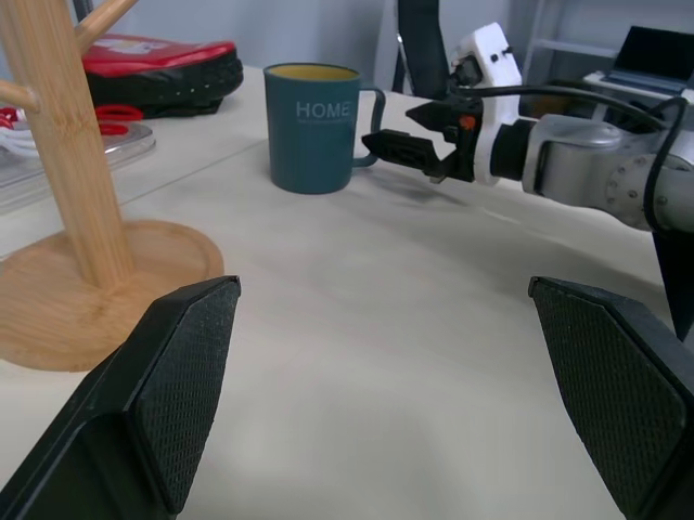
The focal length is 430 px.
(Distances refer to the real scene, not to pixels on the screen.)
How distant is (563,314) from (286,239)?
9.39 inches

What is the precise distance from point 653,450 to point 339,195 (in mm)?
330

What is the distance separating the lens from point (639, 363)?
0.214 feet

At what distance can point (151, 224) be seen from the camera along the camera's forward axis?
289mm

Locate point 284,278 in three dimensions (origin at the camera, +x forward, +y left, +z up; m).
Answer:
(0.270, 0.039, -0.011)

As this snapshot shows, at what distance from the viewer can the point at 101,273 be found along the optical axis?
22.9 centimetres

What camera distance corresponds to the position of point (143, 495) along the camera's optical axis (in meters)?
0.063

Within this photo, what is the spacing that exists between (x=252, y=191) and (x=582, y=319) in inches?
12.76

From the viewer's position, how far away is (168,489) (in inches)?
2.56

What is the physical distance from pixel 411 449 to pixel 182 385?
13.3 centimetres

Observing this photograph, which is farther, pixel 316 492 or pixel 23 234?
pixel 23 234

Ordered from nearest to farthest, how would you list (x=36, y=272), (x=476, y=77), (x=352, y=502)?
(x=352, y=502)
(x=36, y=272)
(x=476, y=77)

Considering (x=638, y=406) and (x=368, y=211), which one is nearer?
(x=638, y=406)

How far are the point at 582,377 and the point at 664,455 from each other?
0.068 ft

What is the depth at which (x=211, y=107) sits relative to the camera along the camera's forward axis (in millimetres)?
535

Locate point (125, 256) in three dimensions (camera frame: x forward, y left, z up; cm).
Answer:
(23.6, 12.3, 0.3)

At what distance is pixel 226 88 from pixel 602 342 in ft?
1.789

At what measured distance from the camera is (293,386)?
20.1 centimetres

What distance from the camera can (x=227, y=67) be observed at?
532 mm

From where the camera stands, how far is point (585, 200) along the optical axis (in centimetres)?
29.4

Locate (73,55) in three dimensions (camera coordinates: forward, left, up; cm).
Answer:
(18.0, 11.7, 8.8)

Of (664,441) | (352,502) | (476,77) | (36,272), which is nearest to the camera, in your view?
(664,441)

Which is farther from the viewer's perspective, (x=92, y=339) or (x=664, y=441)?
(x=92, y=339)
